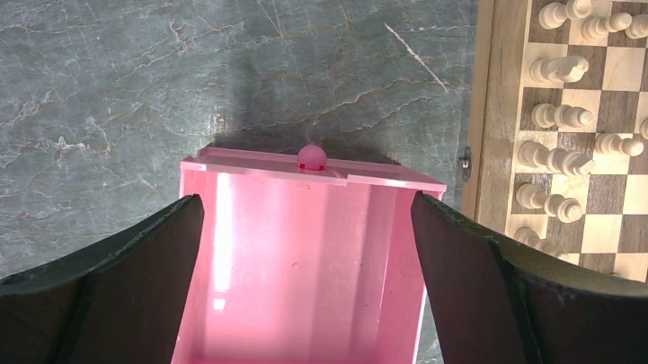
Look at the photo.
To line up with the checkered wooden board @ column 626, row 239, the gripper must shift right.
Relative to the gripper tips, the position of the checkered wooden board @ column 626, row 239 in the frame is lower.
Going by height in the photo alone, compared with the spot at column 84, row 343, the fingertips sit higher.
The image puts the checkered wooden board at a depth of 0.29 m.
